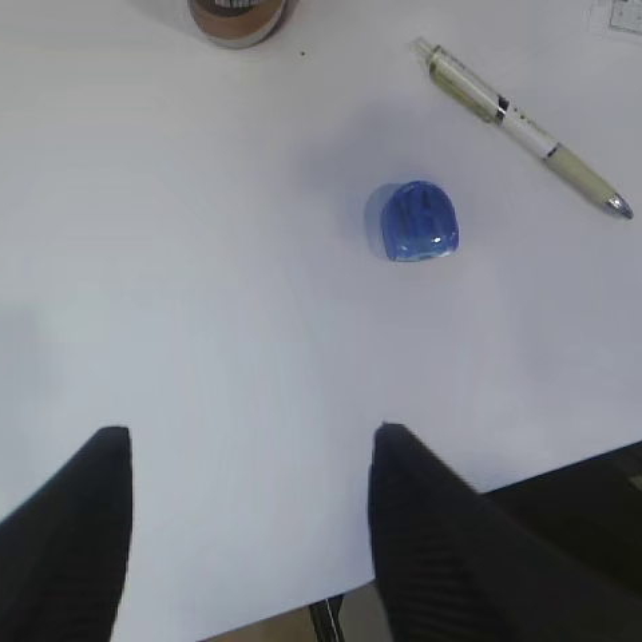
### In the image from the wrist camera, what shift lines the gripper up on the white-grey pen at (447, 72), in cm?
Right 11 cm; up 6 cm

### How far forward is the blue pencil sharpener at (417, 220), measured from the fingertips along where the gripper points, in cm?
23 cm

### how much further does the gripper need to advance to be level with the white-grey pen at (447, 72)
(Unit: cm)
28 cm

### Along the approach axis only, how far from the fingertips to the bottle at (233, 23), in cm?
27 cm

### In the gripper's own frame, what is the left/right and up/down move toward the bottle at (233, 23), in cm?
Left 1 cm; up 8 cm

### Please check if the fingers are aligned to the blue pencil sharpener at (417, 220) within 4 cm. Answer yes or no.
No

